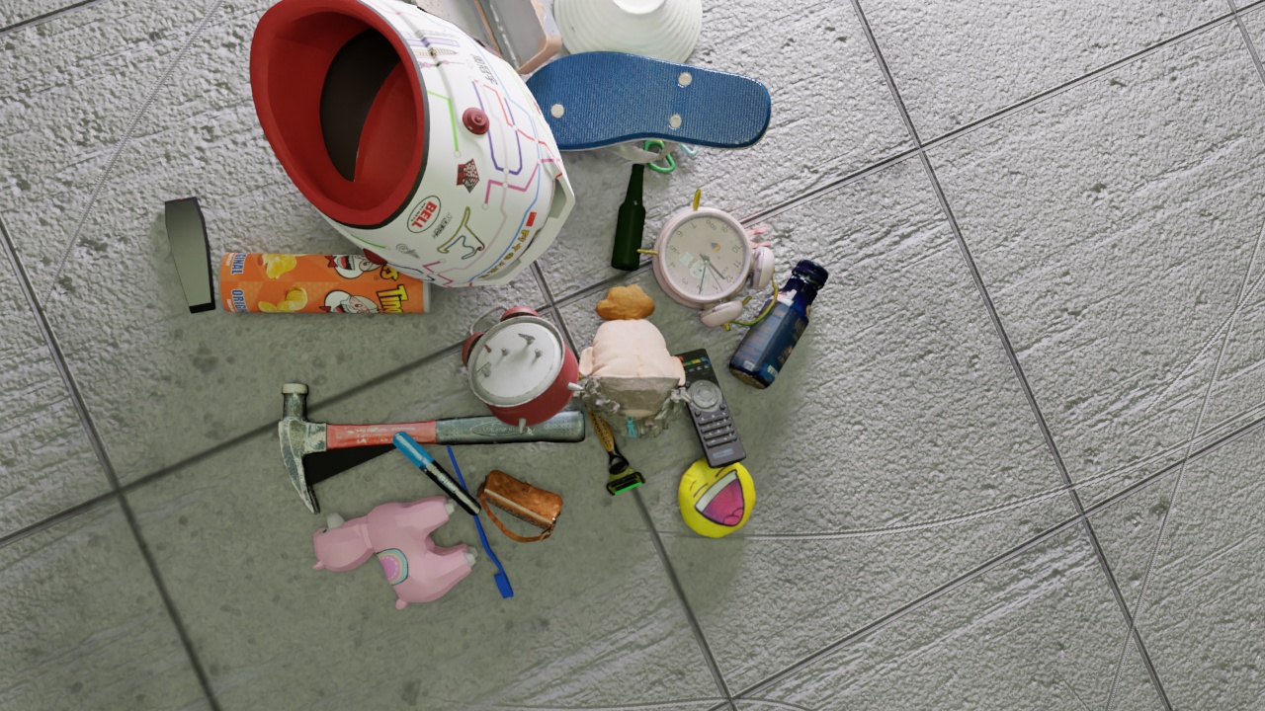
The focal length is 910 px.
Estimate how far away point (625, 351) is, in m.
0.97
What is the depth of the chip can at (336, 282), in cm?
97.3
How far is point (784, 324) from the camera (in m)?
1.02
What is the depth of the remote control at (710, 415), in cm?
103.6
